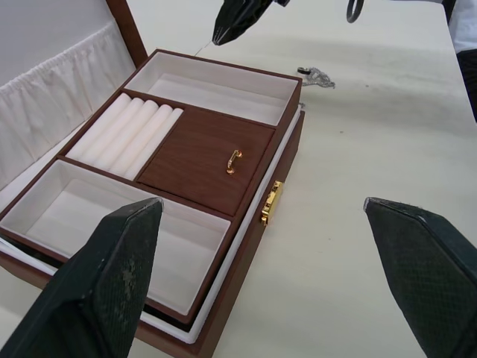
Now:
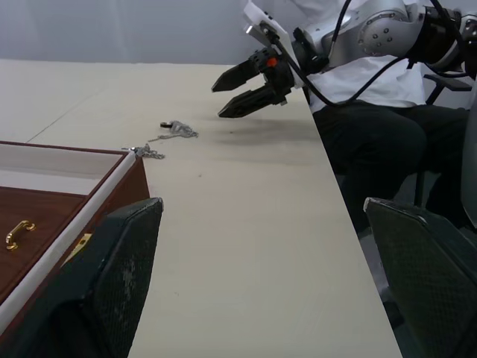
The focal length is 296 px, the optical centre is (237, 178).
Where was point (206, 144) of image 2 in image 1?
[343, 96]
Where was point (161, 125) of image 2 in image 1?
[298, 70]
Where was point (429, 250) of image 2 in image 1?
on the gripper
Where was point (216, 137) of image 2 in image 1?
[352, 90]
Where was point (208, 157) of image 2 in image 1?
[346, 111]
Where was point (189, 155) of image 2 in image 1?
[327, 106]
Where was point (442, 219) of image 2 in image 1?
on the gripper
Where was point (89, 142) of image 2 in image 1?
hidden
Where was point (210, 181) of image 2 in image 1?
[350, 136]
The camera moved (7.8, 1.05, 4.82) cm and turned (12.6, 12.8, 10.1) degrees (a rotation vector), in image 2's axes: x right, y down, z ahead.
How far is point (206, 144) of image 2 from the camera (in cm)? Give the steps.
Same point in image 1: (343, 96)
Lens distortion: small
With the camera's turn undone = (343, 96) rotated by (-12.6, -12.8, -10.1) degrees = (261, 155)
Parallax in x = 261 − 206 = 55 px
Pixels from centre = 261 − 237 = 24 px
Depth = (focal length × move right − pixels from centre × move ahead) / parallax = (296 × 7.8 − 24 × 4.82) / 55 = (2308.8 − 115.68) / 55 = 2193.12 / 55 = 39.9 cm
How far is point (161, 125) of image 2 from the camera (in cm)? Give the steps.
Same point in image 1: (298, 70)
Lens distortion: small
With the camera's turn undone = (298, 70) rotated by (-12.6, -12.8, -10.1) degrees = (217, 138)
Parallax in x = 217 − 161 = 56 px
Pixels from centre = 217 − 237 = -20 px
Depth = (focal length × move right − pixels from centre × move ahead) / parallax = (296 × 7.8 − (-20) × 4.82) / 56 = (2308.8 − (-96.4)) / 56 = 2405.2 / 56 = 42.9 cm
